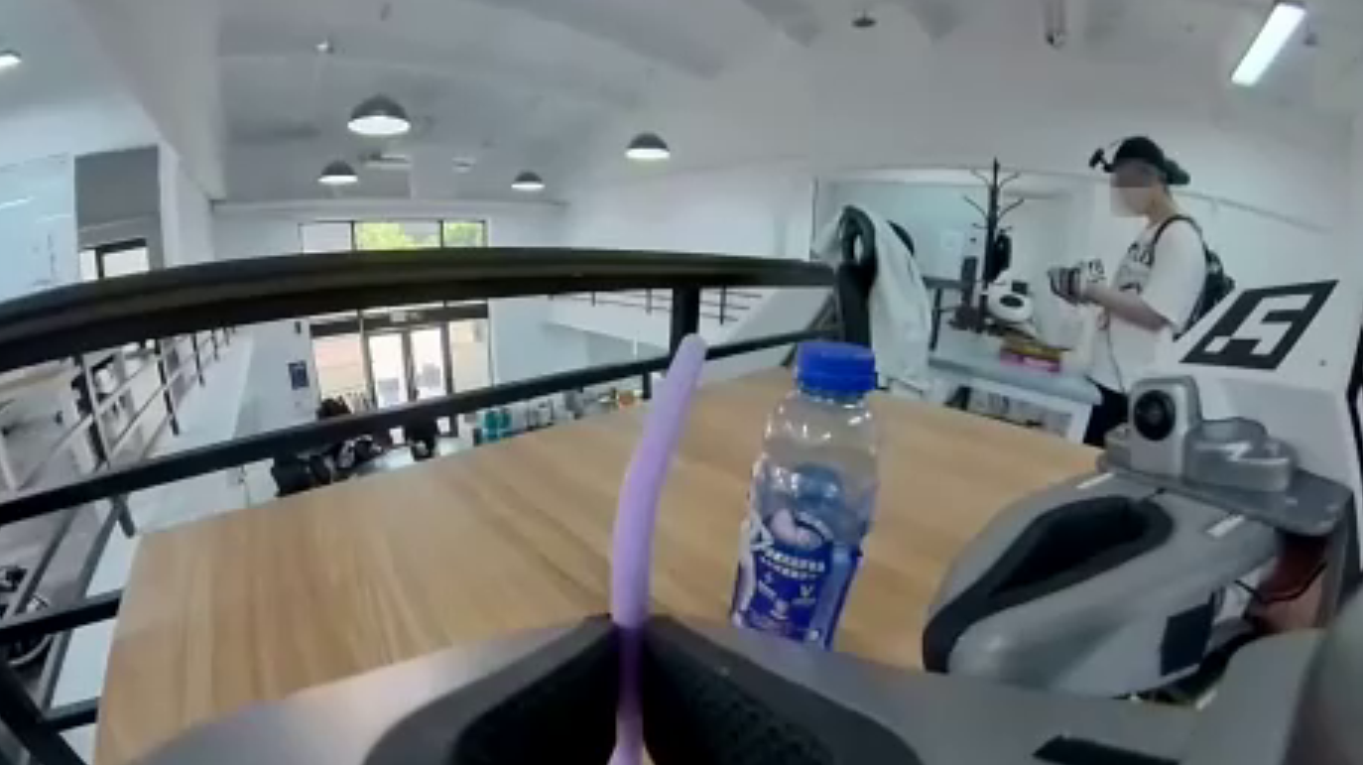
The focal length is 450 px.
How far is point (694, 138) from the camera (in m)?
6.057
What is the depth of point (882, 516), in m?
0.463
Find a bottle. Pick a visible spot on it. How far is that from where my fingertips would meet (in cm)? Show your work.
Where the fingertips would meet: at (653, 615), depth ≈ 11.0 cm
Bottle: at (813, 480), depth ≈ 21.2 cm
Forward = object depth − fingertip depth = 21.2 − 11.0 = 10.2 cm
Right of the fingertips ≈ 8.7 cm
Down from the fingertips ≈ -1.8 cm
Distance = √(forward² + right² + down²) = √(10.2² + 8.7² + (-1.8)²) = 13.5 cm
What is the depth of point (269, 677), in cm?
24.0
